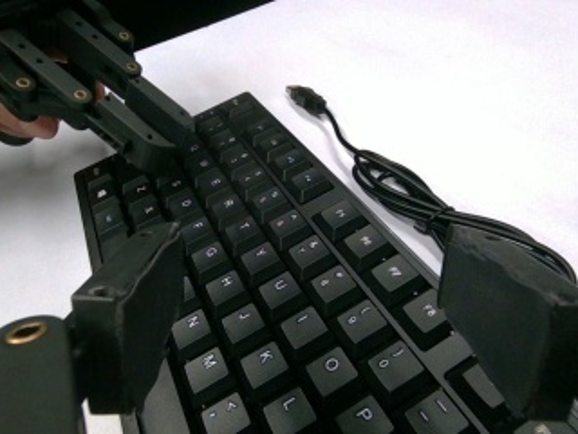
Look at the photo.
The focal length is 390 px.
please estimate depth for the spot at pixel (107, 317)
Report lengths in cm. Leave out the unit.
6.1

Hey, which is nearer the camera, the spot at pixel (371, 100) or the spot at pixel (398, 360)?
spot at pixel (398, 360)

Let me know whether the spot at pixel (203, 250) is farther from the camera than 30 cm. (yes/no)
No.

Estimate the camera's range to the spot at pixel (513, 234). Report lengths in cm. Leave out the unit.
16.9

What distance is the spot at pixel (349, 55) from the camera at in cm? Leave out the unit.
32.2

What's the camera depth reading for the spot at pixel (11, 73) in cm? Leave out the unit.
17.5

